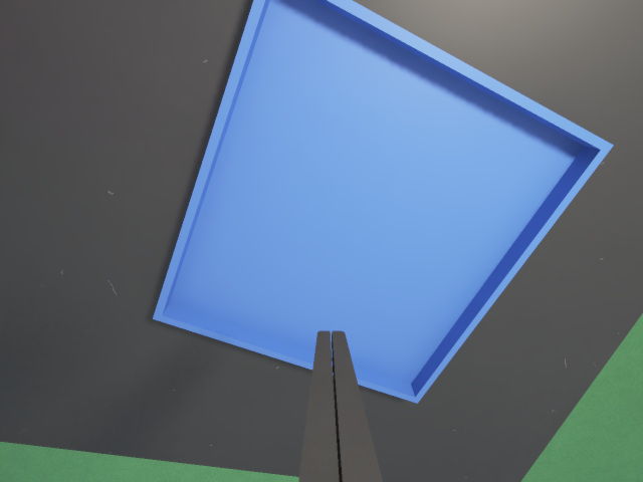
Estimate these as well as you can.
Question: Judge whether the tray located at (x=365, y=196) lies more than 60 cm away from the camera. Answer yes or no.
Answer: no

Question: If you measured from the camera, would the point at (x=448, y=116) or the point at (x=426, y=283) be closer?
Answer: point at (x=448, y=116)

Question: What's nearer the camera in this picture, the point at (x=616, y=35) or the point at (x=405, y=445)?
Answer: point at (x=616, y=35)

Question: How far back from the lens is the point at (x=238, y=148) in cm? Leave out the unit.
Answer: 25.4

Question: depth from camera for the point at (x=86, y=67)
Answer in cm. Leave out the unit.
Answer: 23.3

Question: What distance is the point at (x=30, y=8) from the camera at in cm? Leave out the unit.
Answer: 21.9

Question: Distance between the tray located at (x=365, y=196) and the point at (x=405, y=445) please
Answer in cm. Leave out the unit.
Answer: 29.3

Question: If I drew a straight line from the point at (x=448, y=116) to the point at (x=426, y=283), how long would it be in cm? Leave out the unit.
Answer: 13.5

